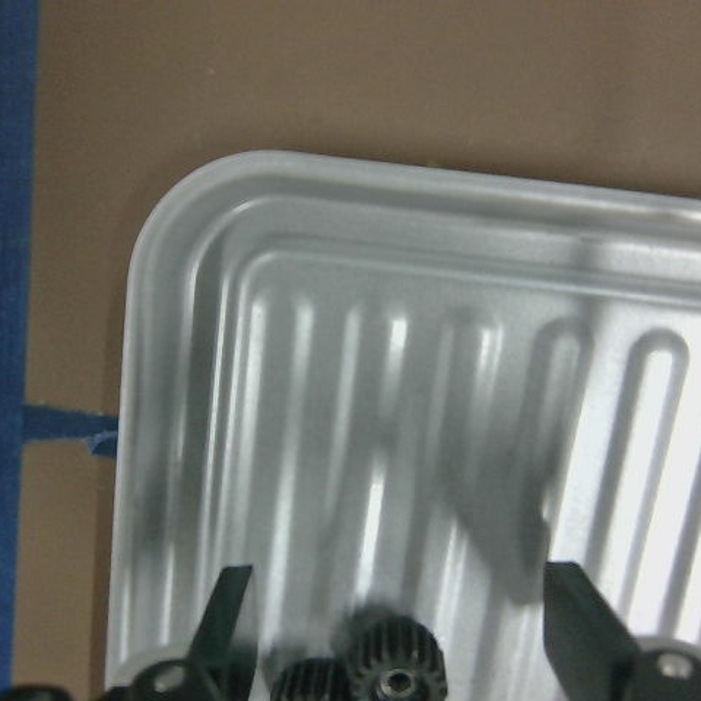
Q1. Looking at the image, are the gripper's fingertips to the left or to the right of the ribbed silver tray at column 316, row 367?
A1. right

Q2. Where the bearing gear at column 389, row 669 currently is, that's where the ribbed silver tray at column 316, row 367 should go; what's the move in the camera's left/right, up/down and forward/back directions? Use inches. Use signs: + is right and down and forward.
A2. [0.6, 2.6, 0.0]

